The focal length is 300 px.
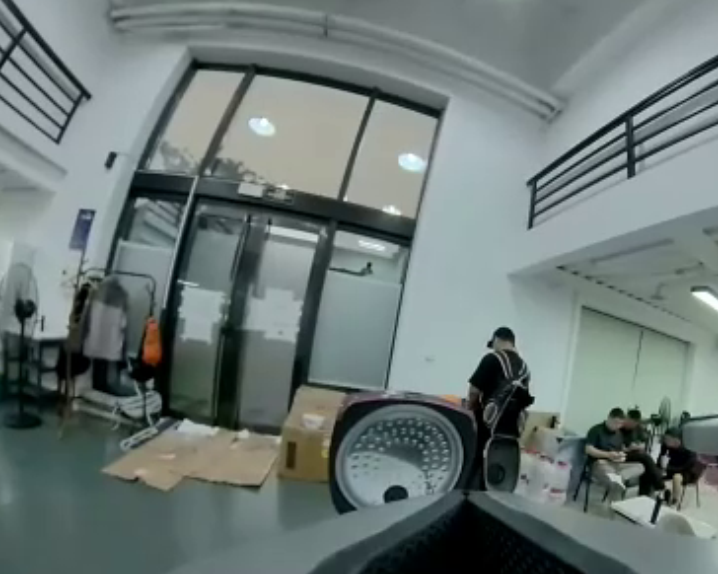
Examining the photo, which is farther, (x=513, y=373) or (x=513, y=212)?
(x=513, y=212)

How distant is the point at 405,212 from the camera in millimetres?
3571

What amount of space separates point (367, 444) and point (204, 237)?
11.598 ft

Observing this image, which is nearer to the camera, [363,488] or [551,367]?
[363,488]

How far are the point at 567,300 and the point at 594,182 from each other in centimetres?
168.2

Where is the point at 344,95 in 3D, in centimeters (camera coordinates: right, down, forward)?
(-31.7, -249.5, 382.8)

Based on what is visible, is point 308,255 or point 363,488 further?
point 308,255

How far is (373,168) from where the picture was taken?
3655 millimetres

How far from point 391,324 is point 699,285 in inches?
143.97

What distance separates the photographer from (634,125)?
5.859 ft

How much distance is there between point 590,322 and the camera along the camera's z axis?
10.763ft

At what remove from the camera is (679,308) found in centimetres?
280.6

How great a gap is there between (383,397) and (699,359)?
670.8 centimetres

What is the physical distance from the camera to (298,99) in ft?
12.431

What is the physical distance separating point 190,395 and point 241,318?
1.015m

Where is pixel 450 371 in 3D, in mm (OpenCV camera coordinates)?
(966, 917, 3033)

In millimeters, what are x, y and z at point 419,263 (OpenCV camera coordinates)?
(641, -270, 3260)

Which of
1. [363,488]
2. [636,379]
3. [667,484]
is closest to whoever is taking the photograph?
[363,488]

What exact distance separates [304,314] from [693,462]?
4.752m

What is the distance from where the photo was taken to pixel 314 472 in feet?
7.528

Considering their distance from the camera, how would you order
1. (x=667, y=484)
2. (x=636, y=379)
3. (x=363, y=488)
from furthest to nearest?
(x=636, y=379) → (x=667, y=484) → (x=363, y=488)

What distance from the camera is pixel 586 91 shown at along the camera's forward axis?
2.669 meters

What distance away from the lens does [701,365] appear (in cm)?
299.8
